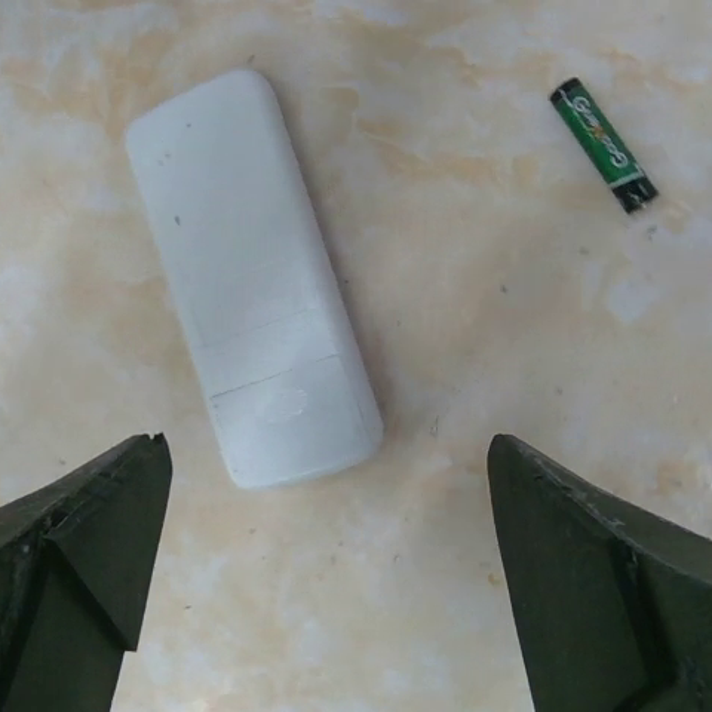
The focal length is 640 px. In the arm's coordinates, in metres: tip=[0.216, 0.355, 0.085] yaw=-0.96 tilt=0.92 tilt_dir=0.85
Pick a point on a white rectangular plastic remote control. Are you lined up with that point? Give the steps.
White rectangular plastic remote control: pixel (294, 411)
Spot straight below the gripper: (378, 427)
Gap right in the picture ≈ -0.027 m
Gap up in the picture ≈ 0.005 m
Picture right, in the arm's axes = (cos(yaw), sin(yaw)) = (cos(-0.96), sin(-0.96)) = (0.574, -0.819)
Picture up, in the arm's axes = (-sin(yaw), cos(yaw)) = (0.819, 0.574)
Move = gap right * picture right + gap up * picture up = -0.027 * (0.574, -0.819) + 0.005 * (0.819, 0.574) = (-0.011, 0.025) m
Target = tip + move = (0.216, 0.355) + (-0.011, 0.025) = (0.205, 0.380) m
Distance to move = sqrt((-0.011)^2 + 0.025^2) = 0.027 m
Lined up (within 0.02 m)? 0.027 >= 0.02, so no
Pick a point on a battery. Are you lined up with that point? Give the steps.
Battery: pixel (600, 140)
Spot straight below the gripper: (378, 427)
Gap right in the picture ≈ 0.065 m
Gap up in the picture ≈ 0.085 m
Picture right, in the arm's axes = (cos(yaw), sin(yaw)) = (cos(-0.96), sin(-0.96)) = (0.574, -0.819)
Picture up, in the arm's axes = (-sin(yaw), cos(yaw)) = (0.819, 0.574)
Move = gap right * picture right + gap up * picture up = 0.065 * (0.574, -0.819) + 0.085 * (0.819, 0.574) = (0.107, -0.004) m
Target = tip + move = (0.216, 0.355) + (0.107, -0.004) = (0.323, 0.351) m
Distance to move = sqrt(0.107^2 + (-0.004)^2) = 0.107 m
Lined up (within 0.02 m)? 0.107 >= 0.02, so no
